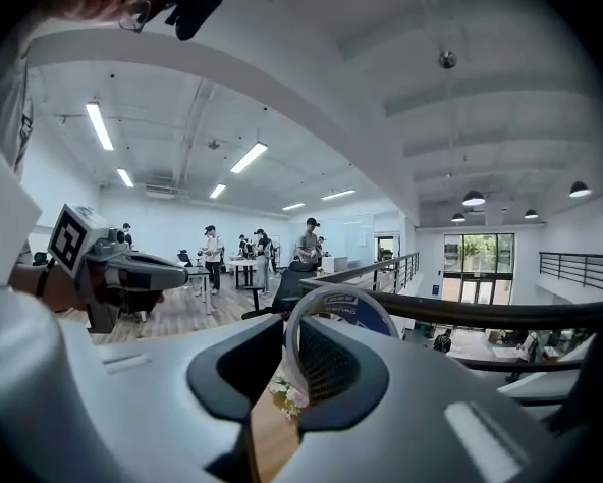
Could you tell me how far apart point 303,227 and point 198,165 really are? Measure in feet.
13.3 feet
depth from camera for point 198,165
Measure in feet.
12.5 feet
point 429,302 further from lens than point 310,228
No
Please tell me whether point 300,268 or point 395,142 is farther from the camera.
Point 395,142
